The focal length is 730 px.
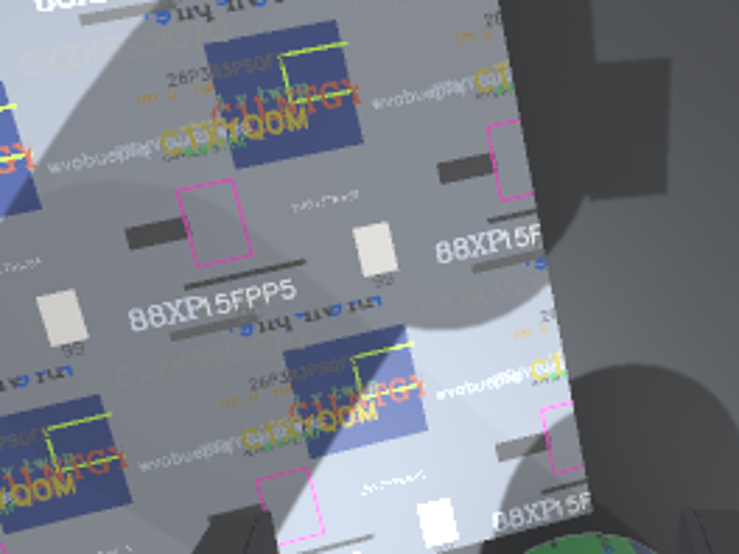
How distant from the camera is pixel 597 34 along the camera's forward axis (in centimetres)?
19.1

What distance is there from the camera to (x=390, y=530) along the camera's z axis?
0.209 meters

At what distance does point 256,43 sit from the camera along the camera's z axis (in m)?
0.183

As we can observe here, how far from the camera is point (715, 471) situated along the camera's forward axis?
0.216 metres

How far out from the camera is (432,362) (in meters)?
0.199
